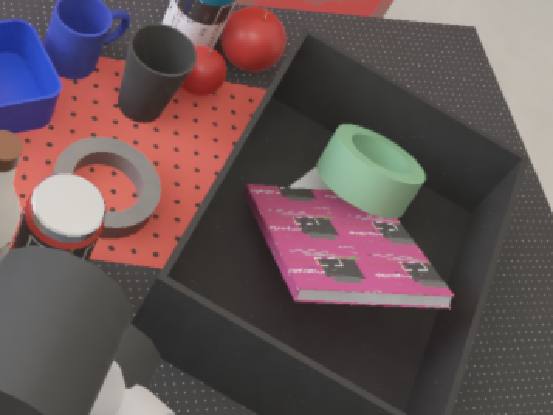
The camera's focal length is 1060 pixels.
- Looking at this photo, is the spot at (243, 387) farther from the camera than the spot at (491, 381)?
- Nope.
- What is the distance between the camera and the mug @ (75, 47)?
- ~45.6 in.
- i need the depth for the spot at (467, 150)
- ~49.1 in.
- Work out how far the spot at (106, 231) is from the camera's viewpoint.
- ~42.9 in.
- Need to know the nearer one: the spot at (519, 225) or the spot at (347, 342).
- The spot at (347, 342).
